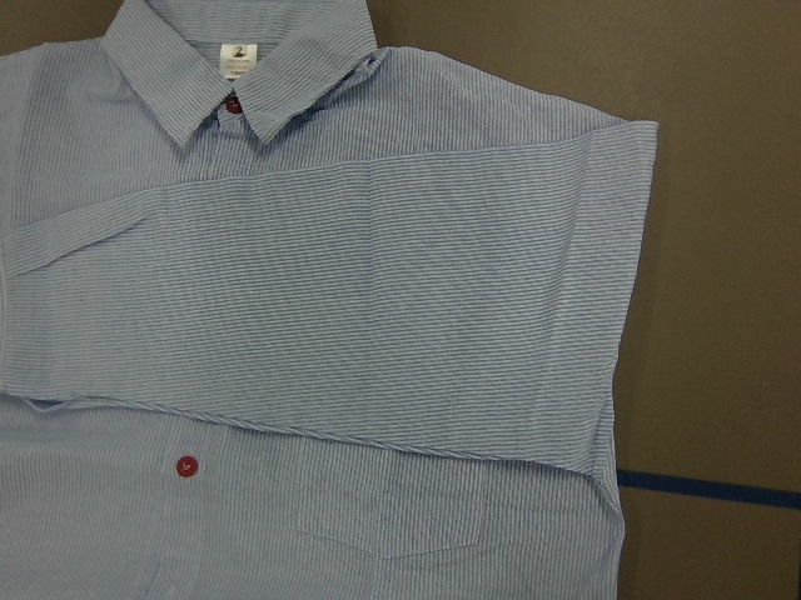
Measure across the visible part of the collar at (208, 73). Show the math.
True size ≈ 15.7 cm
Endpoints: (122, 73), (348, 73)
Size in pixels = 348 - 122 = 226 px
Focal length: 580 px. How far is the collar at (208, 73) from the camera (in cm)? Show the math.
Distance from the camera = focal length · true size / size in pixels = 580 · 15.7 / 226 = 40.3 cm
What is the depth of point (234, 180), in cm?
38.7
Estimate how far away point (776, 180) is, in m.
0.36
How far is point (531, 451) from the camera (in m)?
0.34
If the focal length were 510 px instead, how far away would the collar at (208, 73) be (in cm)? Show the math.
Distance from the camera = focal length · true size / size in pixels = 510 · 15.7 / 226 = 35.4 cm
